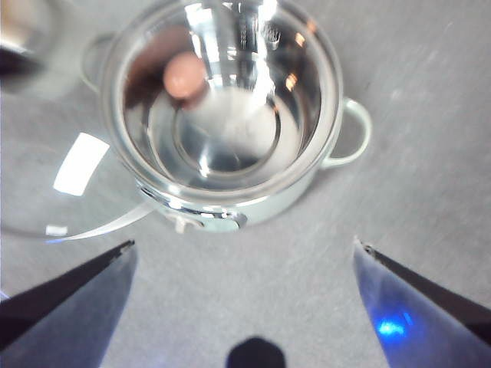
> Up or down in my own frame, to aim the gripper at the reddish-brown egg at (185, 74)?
Up.
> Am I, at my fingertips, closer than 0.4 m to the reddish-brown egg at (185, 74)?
Yes.
